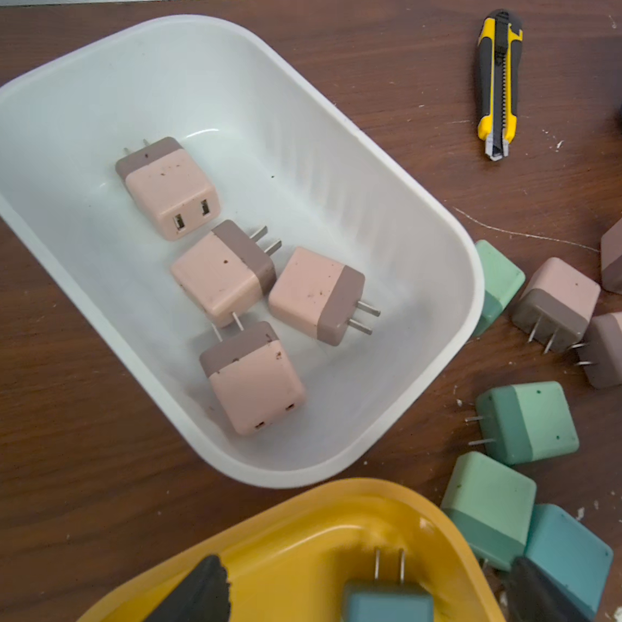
For someone facing the lens head-on, which arm, right or left, would have to reach across their body to touch the teal-blue cube-shaped plastic plug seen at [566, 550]?
A) right B) left
A
Sideways bump of the teal-blue cube-shaped plastic plug with the gripper: leading edge is left or right, camera view?
A) left B) right
B
